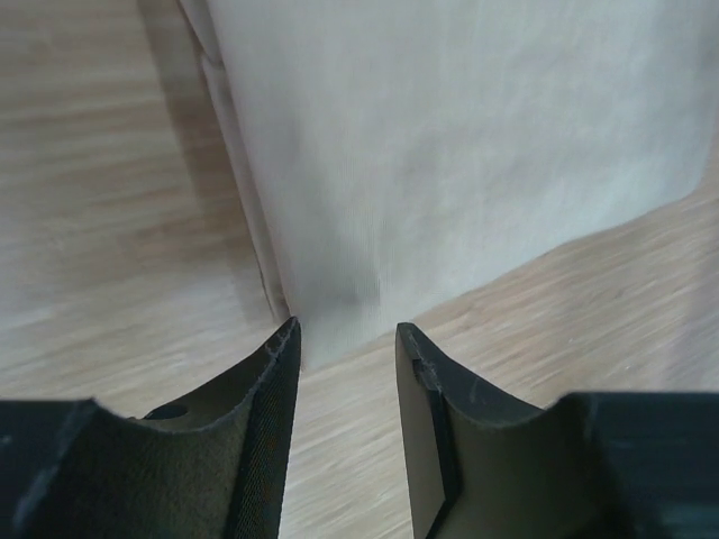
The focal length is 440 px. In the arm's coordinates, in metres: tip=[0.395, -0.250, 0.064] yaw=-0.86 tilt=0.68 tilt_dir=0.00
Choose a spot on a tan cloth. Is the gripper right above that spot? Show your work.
Tan cloth: at (435, 140)
Spot straight below the gripper: (318, 296)
Gap right in the image ~ 0.053 m
Gap up in the image ~ 0.056 m
Image right, in the arm's axes = (cos(yaw), sin(yaw)) = (cos(-0.86), sin(-0.86)) = (0.652, -0.758)
Image up, in the arm's axes = (-sin(yaw), cos(yaw)) = (0.758, 0.652)
Move = gap right * image right + gap up * image up = 0.053 * (0.652, -0.758) + 0.056 * (0.758, 0.652) = (0.077, -0.004) m
New position = tip + move = (0.395, -0.250) + (0.077, -0.004) = (0.472, -0.254) m
Distance to move = sqrt(0.077**2 + (-0.004)**2) = 0.077 m
Lined up (within 0.02 m)? 0.077 >= 0.02, so no
